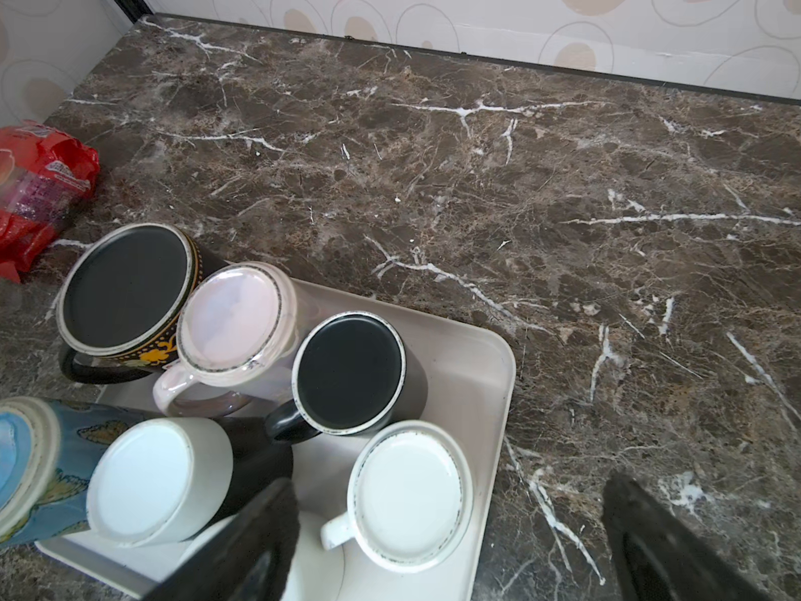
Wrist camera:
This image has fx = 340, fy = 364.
Prompt: A point further along the ray from the white ceramic mug at (410, 484) past the handle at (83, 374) lies on which side of the handle, left or right?
Response: Left.

Prompt: With scissors working down from the picture's top, which of the white ceramic mug at (410, 484) or the handle do they reach first?
Response: The handle.

Prompt: If the image is read out row by row starting from the top, is the white ceramic mug at (410, 484) reached after the handle?
Response: Yes.

Prompt: If the photo were rotated 180 degrees, which side of the handle would the white ceramic mug at (410, 484) be on, right or left?
Response: Left.

Prompt: To bring the blue mug at (49, 425) within the gripper's grasp, should the gripper travel toward the camera image's right side?
Response: No.

